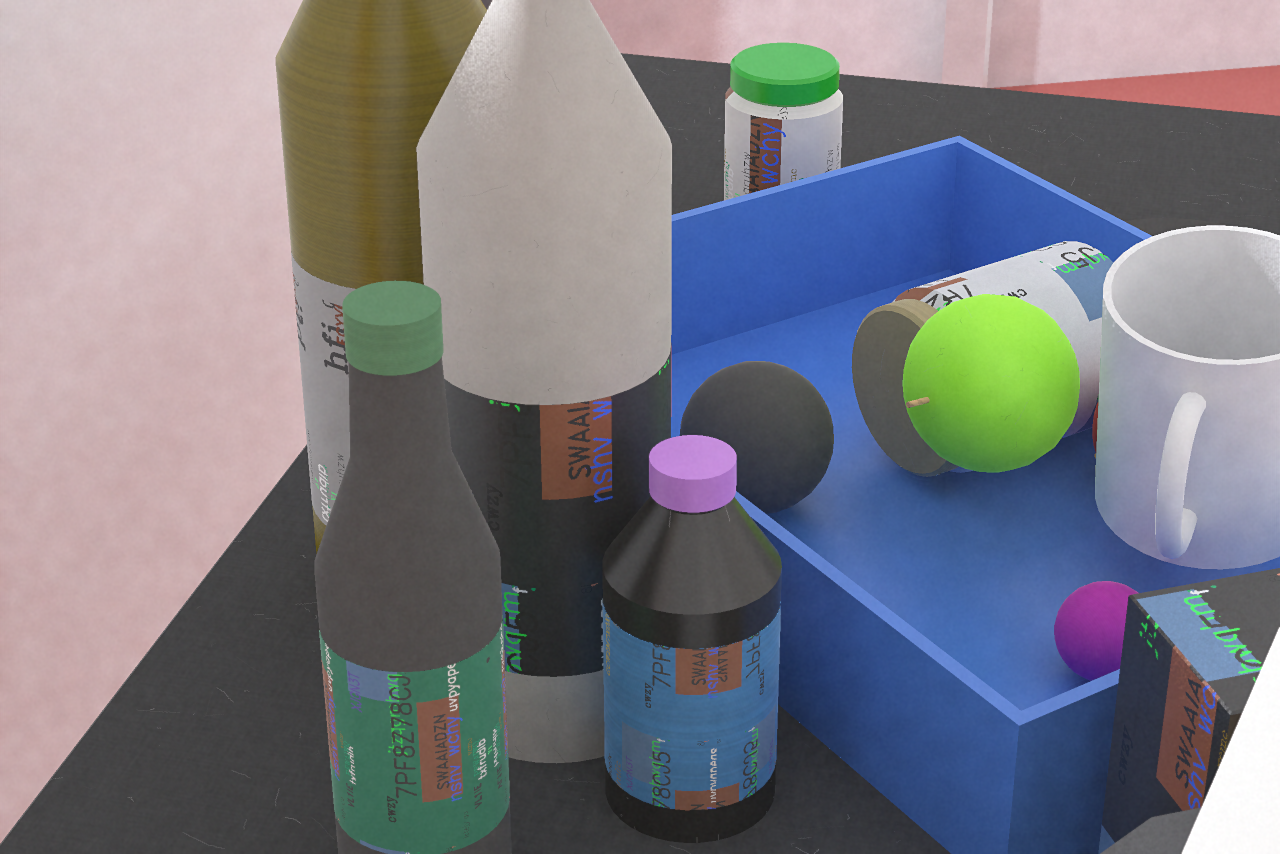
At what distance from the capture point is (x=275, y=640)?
3.228ft

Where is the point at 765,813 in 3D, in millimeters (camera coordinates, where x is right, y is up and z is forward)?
(46, -141, 887)

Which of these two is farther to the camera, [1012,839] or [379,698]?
[1012,839]

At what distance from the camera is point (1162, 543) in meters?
0.91

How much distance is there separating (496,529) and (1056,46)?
10.336 feet

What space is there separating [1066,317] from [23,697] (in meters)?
0.63

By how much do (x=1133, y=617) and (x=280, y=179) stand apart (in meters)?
0.93

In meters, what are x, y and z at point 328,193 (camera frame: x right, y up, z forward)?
(-0.115, 0.087, 0.899)

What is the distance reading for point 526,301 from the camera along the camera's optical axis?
817 millimetres

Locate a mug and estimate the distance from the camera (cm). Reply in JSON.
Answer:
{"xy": [1192, 400], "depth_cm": 90.2}

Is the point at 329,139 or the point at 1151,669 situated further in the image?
the point at 329,139

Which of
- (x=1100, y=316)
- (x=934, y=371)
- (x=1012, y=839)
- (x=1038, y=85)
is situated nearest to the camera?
(x=1012, y=839)

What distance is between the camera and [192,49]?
1443 mm

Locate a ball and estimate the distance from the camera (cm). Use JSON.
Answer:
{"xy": [766, 430], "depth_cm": 101.9}

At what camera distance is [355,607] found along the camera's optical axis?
2.494 ft

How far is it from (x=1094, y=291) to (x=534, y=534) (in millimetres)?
331

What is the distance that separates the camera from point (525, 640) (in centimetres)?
88.7

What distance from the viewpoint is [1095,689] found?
32.54 inches

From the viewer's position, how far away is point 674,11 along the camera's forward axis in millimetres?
3711
